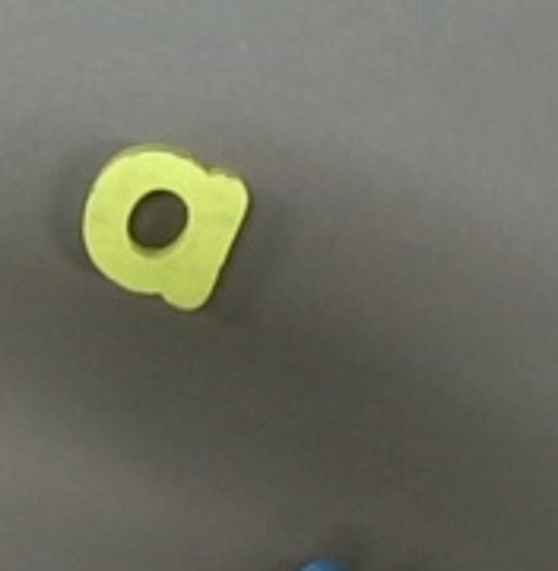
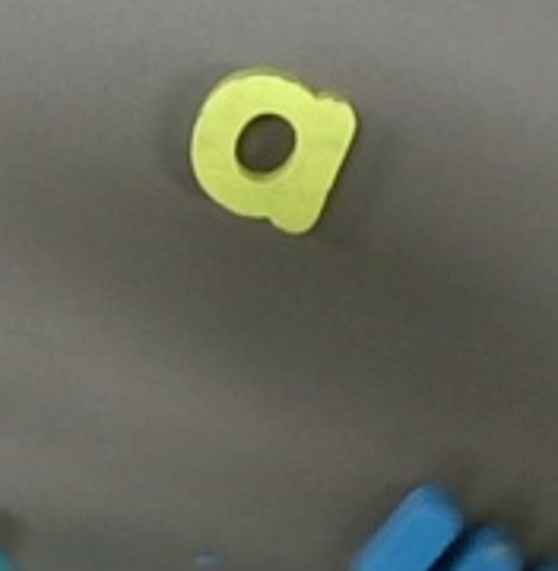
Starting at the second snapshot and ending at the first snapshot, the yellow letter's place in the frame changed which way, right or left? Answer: left
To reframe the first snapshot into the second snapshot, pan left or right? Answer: left
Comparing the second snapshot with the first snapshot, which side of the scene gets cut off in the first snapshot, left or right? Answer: left
